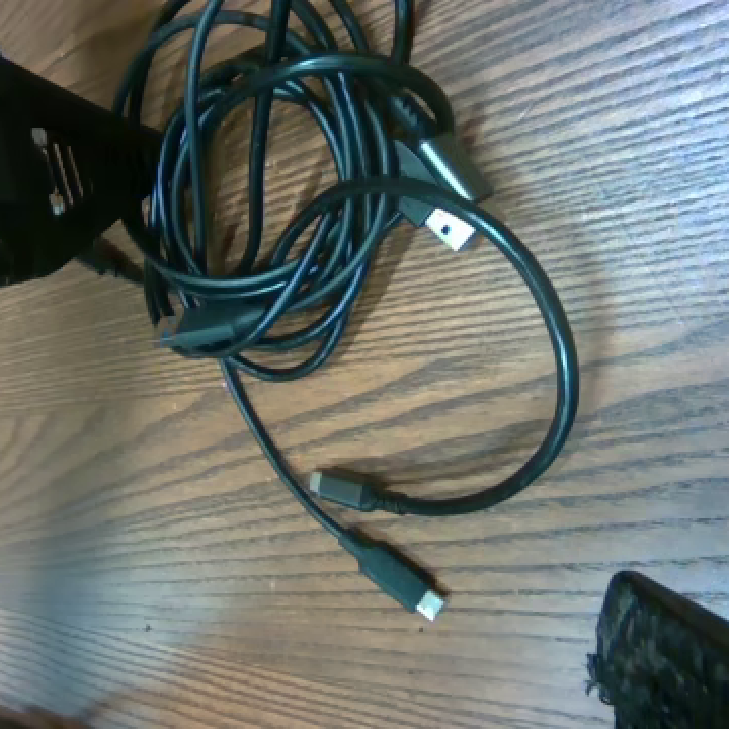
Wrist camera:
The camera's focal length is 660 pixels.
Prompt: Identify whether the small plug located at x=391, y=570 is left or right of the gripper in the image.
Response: right

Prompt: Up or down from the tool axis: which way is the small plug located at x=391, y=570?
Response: down

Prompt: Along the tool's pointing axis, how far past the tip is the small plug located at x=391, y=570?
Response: 10.1 centimetres

